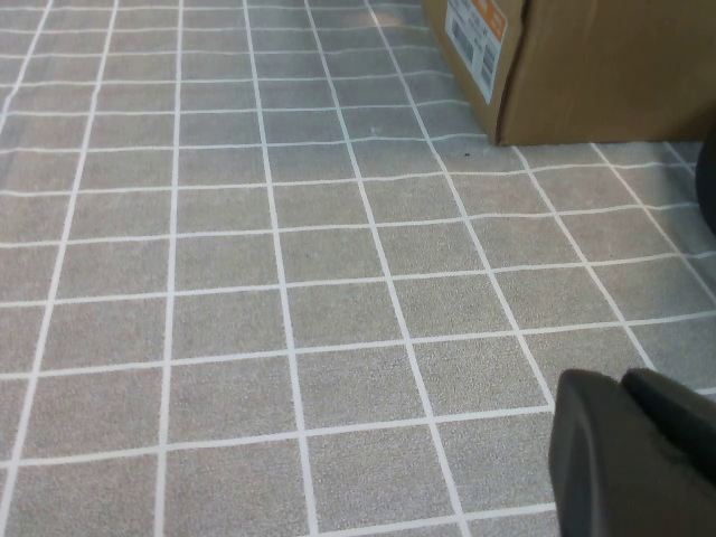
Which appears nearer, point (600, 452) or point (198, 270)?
point (600, 452)

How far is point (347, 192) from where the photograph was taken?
0.36m

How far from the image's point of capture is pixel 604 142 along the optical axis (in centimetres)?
40.9

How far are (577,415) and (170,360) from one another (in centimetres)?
20.4

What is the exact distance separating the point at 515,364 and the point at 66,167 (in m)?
0.25

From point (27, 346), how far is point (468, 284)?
188mm

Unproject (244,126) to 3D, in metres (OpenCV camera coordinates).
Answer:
(-0.065, -0.093, 0.402)

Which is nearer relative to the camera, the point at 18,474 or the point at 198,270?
the point at 18,474

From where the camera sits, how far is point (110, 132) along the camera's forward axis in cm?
38.9

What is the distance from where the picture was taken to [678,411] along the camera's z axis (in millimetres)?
94

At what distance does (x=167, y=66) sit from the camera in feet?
1.48

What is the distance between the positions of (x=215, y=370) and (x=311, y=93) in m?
0.23

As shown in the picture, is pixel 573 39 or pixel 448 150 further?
pixel 448 150

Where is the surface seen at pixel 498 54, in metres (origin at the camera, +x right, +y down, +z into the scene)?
(0.080, -0.127, 0.379)

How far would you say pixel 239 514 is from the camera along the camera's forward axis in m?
0.22

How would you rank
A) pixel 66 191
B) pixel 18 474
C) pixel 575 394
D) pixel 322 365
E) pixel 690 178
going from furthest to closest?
pixel 690 178
pixel 66 191
pixel 322 365
pixel 18 474
pixel 575 394

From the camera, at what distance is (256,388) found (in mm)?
262

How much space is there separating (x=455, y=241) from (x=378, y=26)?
256mm

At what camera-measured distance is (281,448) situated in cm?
24.3

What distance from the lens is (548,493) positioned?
9.27 inches

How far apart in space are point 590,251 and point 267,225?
15.9 centimetres

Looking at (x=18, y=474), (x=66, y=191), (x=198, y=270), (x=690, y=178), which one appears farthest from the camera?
(x=690, y=178)

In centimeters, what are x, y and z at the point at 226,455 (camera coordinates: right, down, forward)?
(-4.5, 6.1, 24.0)
